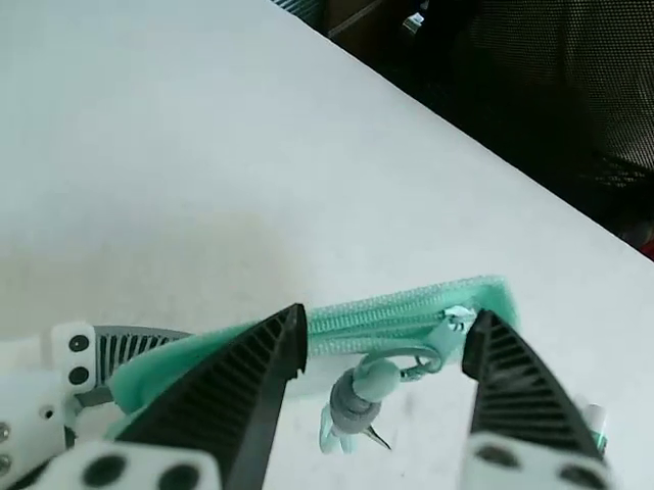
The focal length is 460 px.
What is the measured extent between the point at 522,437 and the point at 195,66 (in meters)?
0.44

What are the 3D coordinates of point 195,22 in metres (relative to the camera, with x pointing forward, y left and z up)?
(0.458, 0.141, 0.220)

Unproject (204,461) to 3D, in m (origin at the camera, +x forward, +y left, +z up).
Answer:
(0.075, 0.022, -0.035)

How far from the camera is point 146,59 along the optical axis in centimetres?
42.6

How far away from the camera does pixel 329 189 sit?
0.40 meters

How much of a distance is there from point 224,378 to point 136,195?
305 mm

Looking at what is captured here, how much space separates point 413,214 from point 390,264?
0.06m

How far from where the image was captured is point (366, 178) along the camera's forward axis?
417 mm

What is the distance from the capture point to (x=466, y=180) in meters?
0.44

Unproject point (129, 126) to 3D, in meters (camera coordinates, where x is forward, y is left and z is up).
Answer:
(0.391, 0.176, 0.101)

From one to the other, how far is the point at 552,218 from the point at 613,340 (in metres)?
0.12

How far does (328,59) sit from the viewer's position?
0.47 m

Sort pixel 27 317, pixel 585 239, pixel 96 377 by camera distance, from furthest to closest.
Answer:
pixel 585 239
pixel 27 317
pixel 96 377

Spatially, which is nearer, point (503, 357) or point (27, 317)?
point (503, 357)

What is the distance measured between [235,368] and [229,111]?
1.170 feet

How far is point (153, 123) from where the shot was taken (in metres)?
0.40

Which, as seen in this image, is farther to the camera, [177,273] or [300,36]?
[300,36]

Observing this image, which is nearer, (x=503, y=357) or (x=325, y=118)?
(x=503, y=357)

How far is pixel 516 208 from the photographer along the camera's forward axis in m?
0.44

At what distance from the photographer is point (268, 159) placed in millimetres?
405

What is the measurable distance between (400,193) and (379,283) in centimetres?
9.2

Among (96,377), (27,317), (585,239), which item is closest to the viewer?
(96,377)

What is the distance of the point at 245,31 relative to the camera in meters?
0.47
